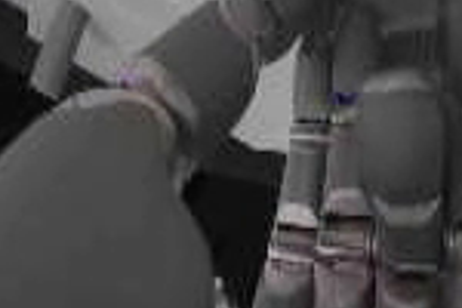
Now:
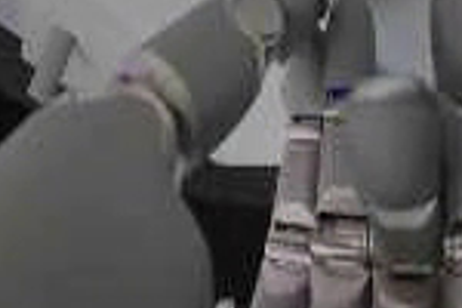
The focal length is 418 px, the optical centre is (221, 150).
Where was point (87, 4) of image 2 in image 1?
out of view
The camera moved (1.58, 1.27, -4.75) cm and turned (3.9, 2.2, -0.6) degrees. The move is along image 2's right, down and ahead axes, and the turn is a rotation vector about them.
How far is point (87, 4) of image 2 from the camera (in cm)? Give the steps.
Same point in image 1: out of view, so can't triangulate
Depth by eye ≈ 20.6 cm
